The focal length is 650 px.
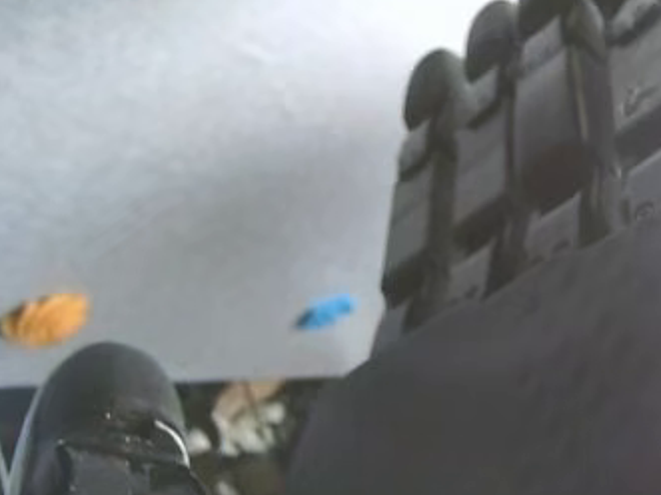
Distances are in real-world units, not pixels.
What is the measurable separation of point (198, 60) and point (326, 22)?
0.052 metres

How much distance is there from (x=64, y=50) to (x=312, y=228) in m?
0.227

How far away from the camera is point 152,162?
0.307 metres

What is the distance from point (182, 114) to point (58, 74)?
0.055 meters

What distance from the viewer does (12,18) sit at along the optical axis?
21.2cm

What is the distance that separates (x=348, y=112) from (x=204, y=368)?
345 mm

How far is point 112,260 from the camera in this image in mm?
372

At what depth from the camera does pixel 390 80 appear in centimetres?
32.1

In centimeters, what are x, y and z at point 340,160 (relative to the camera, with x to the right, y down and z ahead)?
(0.6, -4.9, 37.4)

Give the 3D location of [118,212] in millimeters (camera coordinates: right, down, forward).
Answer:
(-97, -17, 332)

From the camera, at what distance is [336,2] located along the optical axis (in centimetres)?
25.8

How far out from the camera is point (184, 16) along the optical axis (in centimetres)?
23.7

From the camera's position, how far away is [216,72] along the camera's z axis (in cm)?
26.9

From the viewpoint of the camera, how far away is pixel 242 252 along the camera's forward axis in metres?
0.430

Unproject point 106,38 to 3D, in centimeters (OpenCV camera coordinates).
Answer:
(-7.3, -7.0, 23.3)

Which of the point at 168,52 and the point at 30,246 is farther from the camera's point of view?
the point at 30,246

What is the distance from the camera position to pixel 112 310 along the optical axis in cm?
42.6

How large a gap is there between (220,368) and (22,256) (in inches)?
12.42

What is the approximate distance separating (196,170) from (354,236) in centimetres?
18.0
